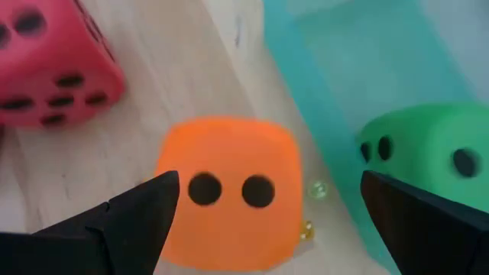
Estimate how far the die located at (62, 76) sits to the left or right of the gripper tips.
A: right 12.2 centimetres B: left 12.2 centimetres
B
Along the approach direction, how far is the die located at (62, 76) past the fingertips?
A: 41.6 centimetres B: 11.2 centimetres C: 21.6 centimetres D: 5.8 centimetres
D
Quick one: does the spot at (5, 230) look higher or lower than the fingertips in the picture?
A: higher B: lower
B
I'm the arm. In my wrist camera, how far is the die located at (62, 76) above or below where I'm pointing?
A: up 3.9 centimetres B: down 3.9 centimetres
A
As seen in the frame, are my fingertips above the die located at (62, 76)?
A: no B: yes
A
